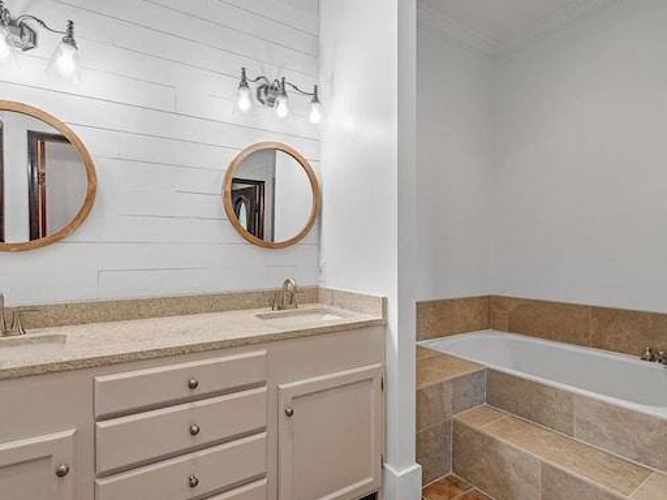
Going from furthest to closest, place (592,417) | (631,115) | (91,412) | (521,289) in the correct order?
(521,289) > (631,115) > (592,417) > (91,412)

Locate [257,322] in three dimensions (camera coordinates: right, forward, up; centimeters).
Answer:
(-36, 172, -34)

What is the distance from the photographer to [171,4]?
181 centimetres

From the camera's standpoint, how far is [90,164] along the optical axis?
1569mm

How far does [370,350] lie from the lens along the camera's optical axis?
5.78ft

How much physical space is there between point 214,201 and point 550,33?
286 centimetres

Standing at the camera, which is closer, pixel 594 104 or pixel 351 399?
pixel 351 399

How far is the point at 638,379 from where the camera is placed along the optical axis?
2.46 meters

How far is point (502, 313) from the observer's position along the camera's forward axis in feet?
10.7

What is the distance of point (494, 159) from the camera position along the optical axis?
3357mm

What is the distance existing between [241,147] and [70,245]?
0.96 meters

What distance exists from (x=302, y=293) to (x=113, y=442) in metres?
1.23

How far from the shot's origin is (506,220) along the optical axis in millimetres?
3278

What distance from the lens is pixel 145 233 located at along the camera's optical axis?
1.73 meters

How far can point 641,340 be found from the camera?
2551mm

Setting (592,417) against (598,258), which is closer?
(592,417)

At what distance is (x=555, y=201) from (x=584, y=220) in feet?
0.80

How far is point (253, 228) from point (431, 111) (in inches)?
69.8

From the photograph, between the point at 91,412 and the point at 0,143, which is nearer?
the point at 91,412

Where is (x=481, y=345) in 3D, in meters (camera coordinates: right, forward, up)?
(1.16, 3.09, -0.76)

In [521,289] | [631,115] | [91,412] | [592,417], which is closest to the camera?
[91,412]

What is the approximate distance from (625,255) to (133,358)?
297cm

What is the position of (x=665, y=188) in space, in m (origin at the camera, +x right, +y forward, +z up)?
(2.03, 2.49, 0.38)
